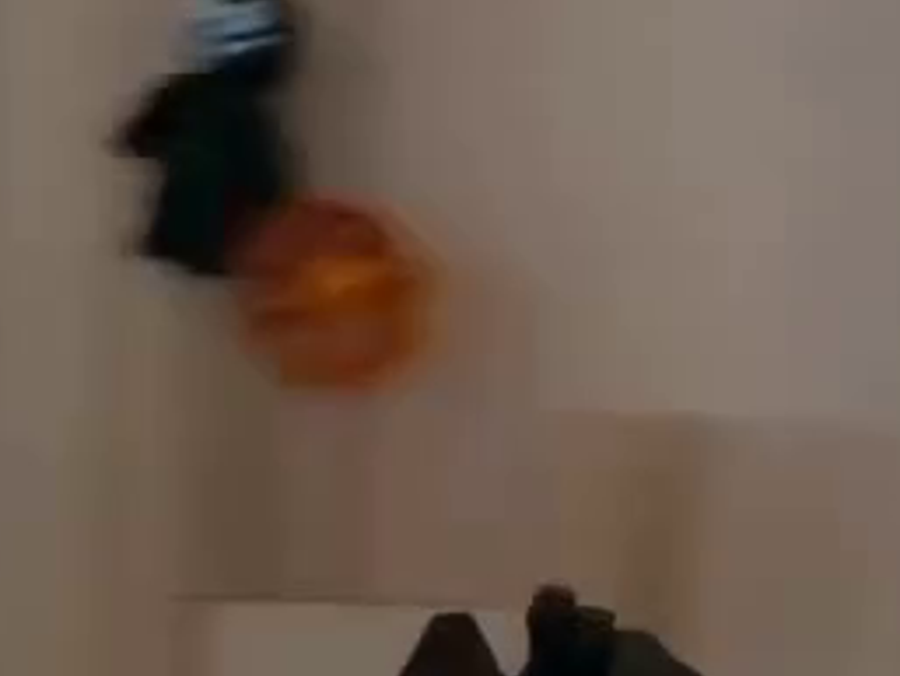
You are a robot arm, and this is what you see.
For my lab report, what is the width of the orange Halloween decoration?
=> 0.022 m
What distance separates the orange Halloween decoration from the camera?
=> 0.133 m
